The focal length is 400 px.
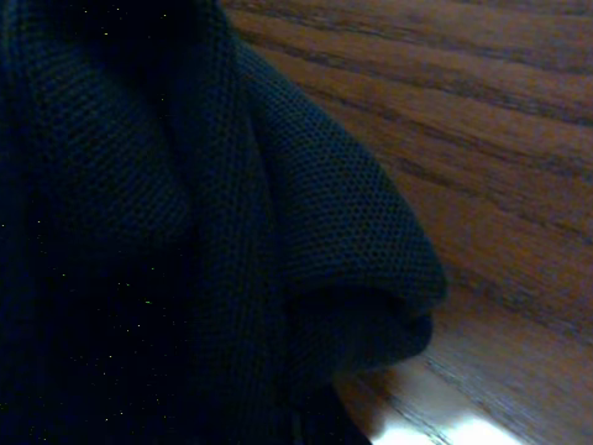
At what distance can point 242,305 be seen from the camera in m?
0.061

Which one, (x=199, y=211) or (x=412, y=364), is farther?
(x=412, y=364)

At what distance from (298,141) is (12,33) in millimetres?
42

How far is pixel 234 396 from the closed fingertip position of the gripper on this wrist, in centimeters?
3.5

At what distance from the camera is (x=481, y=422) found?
7.9 cm

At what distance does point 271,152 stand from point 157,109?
0.064 ft

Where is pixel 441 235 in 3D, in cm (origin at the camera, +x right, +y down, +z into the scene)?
(2.6, 0.2, 7.5)

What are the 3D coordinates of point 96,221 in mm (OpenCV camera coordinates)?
(-27, 0, 52)

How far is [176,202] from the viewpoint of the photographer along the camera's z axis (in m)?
0.058

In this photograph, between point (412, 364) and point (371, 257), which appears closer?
point (371, 257)

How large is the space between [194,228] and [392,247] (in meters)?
0.031

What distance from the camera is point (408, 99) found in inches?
2.84

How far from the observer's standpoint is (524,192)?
2.58 inches

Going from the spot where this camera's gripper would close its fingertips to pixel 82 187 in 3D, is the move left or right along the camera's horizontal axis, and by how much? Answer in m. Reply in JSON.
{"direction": "left", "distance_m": 0.020}

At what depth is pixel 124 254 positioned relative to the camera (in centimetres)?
5.5

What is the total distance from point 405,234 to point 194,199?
3.4 cm

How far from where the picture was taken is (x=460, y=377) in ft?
0.260

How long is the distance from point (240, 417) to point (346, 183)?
0.131ft

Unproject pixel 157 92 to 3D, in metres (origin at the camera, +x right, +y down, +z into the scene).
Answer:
(-0.022, -0.021, 0.062)

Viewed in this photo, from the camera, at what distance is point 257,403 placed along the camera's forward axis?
6.2 cm

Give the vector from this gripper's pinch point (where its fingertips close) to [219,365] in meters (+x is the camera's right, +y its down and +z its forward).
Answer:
(-0.003, -0.013, -0.034)

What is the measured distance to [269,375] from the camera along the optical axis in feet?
0.205
